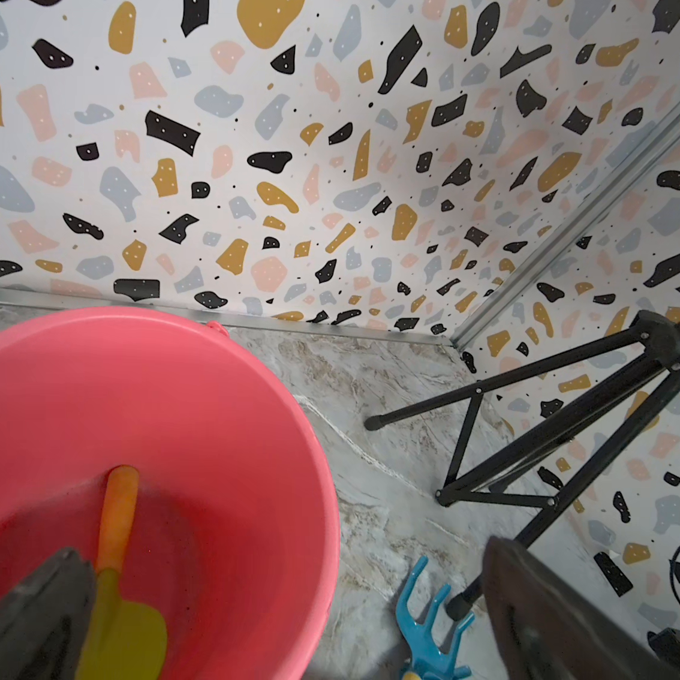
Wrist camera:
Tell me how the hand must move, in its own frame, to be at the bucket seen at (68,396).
5.6 inches left, 2.5 inches down, 6.1 inches forward
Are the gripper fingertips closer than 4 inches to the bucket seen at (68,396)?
Nope
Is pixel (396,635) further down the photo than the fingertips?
Yep
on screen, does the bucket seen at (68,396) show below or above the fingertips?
Above
